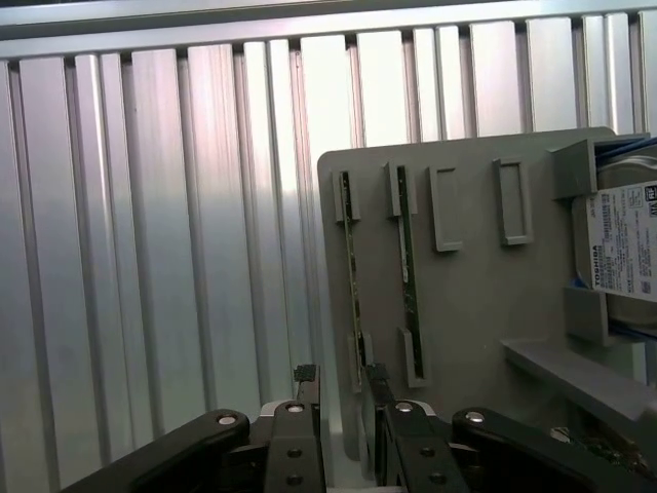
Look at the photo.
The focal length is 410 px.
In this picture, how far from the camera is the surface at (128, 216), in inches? 11.3
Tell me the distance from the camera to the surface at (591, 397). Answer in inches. 7.3
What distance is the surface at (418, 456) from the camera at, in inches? 3.3
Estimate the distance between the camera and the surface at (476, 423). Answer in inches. 3.8
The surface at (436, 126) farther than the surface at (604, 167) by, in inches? 1.9
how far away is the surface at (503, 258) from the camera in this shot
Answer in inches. 10.9
